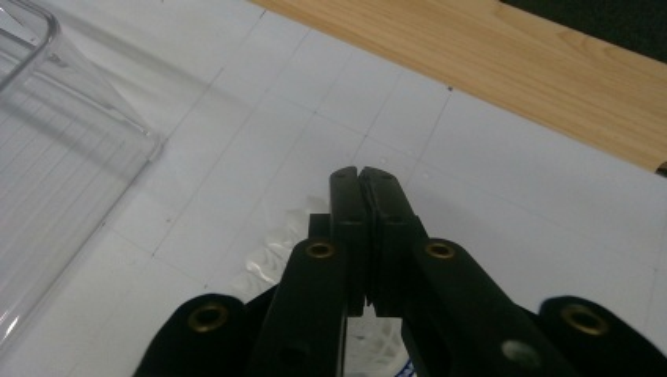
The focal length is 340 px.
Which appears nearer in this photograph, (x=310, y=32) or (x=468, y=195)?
(x=468, y=195)

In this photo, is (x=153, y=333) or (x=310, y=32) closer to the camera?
(x=153, y=333)

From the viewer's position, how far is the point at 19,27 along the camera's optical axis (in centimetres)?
20.0

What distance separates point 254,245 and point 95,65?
0.142 meters

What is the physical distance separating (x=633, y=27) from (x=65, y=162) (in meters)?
0.362

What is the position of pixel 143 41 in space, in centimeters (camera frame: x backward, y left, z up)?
(-19.9, 11.1, 8.6)

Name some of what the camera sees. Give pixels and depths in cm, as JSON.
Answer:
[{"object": "white feathered shuttlecock", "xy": [274, 252], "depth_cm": 16.0}]

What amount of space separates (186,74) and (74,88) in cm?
6.1

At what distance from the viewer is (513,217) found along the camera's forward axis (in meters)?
0.167

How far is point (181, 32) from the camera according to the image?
20.1 cm

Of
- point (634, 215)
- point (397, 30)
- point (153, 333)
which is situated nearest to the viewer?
point (153, 333)

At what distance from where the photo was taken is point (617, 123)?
0.205 m

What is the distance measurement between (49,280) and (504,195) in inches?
8.58

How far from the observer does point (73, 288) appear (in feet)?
0.503

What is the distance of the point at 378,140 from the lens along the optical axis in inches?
7.06

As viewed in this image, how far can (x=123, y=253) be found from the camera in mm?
158

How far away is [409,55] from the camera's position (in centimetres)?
22.0

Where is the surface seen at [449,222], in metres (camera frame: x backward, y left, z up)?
(-0.165, -0.056, -0.017)
